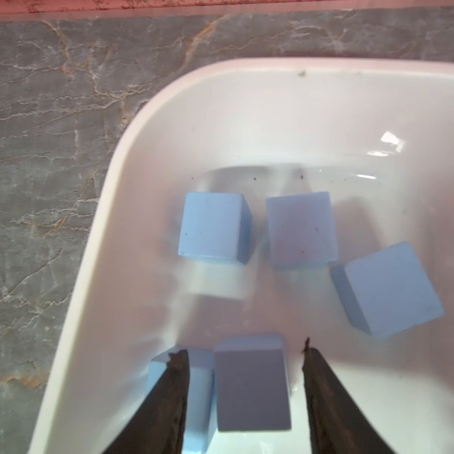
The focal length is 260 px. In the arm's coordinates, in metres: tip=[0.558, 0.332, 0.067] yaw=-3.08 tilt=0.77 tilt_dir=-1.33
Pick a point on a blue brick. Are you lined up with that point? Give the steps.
Blue brick: at (201, 391)
Going straight down, the gripper lands at: (249, 360)
Offset right in the picture ≈ -0.021 m
Offset up in the picture ≈ -0.012 m
Picture right, in the arm's axes = (cos(yaw), sin(yaw)) = (cos(-3.08), sin(-3.08)) = (-0.998, -0.062)
Picture up, in the arm's axes = (-sin(yaw), cos(yaw)) = (0.062, -0.998)
Move = offset right · picture right + offset up · picture up = -0.021 · (-0.998, -0.062) + (-0.012) · (0.062, -0.998) = (0.020, 0.013) m
Target = tip + move = (0.558, 0.332) + (0.020, 0.013) = (0.578, 0.345) m
Length of the move = √(0.020² + 0.013²) = 0.024 m
Lined up (within 0.02 m)? 0.024 ≥ 0.02, so no
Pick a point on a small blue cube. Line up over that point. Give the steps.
Small blue cube: at (388, 297)
Going straight down, the gripper lands at: (249, 360)
Offset right in the picture ≈ 0.059 m
Offset up in the picture ≈ 0.024 m
Picture right, in the arm's axes = (cos(yaw), sin(yaw)) = (cos(-3.08), sin(-3.08)) = (-0.998, -0.062)
Picture up, in the arm's axes = (-sin(yaw), cos(yaw)) = (0.062, -0.998)
Move = offset right · picture right + offset up · picture up = 0.059 · (-0.998, -0.062) + 0.024 · (0.062, -0.998) = (-0.057, -0.028) m
Target = tip + move = (0.558, 0.332) + (-0.057, -0.028) = (0.501, 0.304) m
Length of the move = √((-0.057)² + (-0.028)²) = 0.064 m
Already lined up (within 0.02 m)? 0.064 ≥ 0.02, so no
